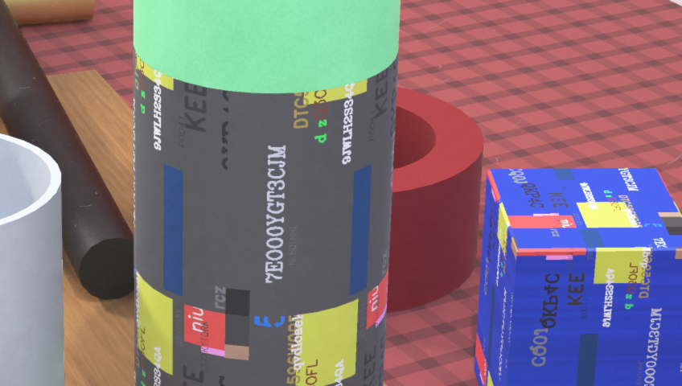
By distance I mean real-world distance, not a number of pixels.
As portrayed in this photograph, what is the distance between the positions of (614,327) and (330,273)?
115 mm

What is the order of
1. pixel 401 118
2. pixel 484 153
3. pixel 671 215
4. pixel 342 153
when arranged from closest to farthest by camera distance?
pixel 342 153, pixel 671 215, pixel 401 118, pixel 484 153

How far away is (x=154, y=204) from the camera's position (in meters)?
0.67

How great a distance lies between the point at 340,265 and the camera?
66.9cm

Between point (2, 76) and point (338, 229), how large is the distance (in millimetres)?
359

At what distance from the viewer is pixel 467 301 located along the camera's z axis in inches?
33.92

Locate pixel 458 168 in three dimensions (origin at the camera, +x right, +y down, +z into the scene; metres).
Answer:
(0.043, -0.009, 0.851)

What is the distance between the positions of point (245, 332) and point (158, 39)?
0.290 ft

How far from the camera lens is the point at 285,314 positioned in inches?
26.28

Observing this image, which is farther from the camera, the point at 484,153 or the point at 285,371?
the point at 484,153

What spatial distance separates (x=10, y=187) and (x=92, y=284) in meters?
0.11

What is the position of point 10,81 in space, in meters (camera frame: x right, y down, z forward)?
(-0.139, -0.047, 0.980)

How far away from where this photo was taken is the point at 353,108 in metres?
0.65

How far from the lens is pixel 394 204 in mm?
833

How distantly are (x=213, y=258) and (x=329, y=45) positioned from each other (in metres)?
0.07

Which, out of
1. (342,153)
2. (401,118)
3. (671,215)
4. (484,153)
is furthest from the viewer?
(484,153)

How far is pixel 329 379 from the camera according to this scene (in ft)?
2.24

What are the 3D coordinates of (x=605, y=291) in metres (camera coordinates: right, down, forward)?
(0.083, 0.031, 0.733)

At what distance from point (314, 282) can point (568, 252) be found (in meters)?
0.10

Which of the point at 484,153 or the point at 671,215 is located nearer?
the point at 671,215

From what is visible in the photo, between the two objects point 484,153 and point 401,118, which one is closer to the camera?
point 401,118

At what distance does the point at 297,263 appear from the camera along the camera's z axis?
66.2 centimetres

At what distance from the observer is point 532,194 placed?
76.2 centimetres
